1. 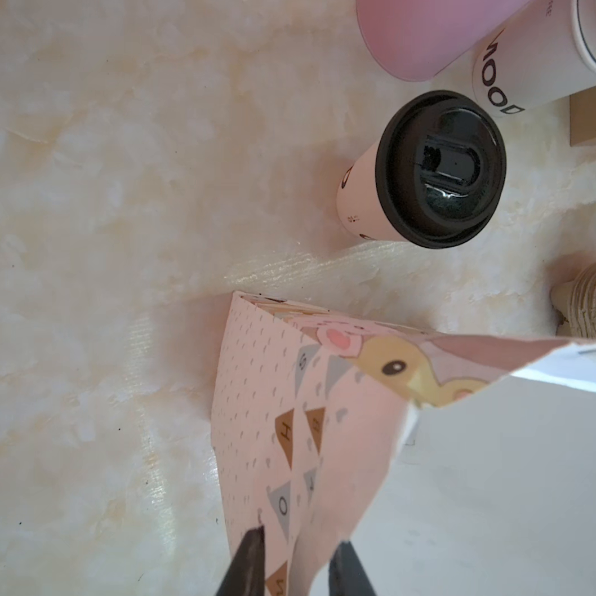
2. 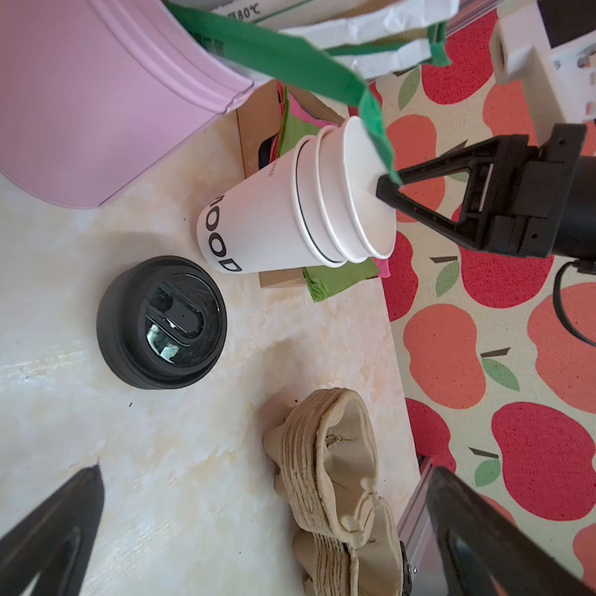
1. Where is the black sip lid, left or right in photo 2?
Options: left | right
left
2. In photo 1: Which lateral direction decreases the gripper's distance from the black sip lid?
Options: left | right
right
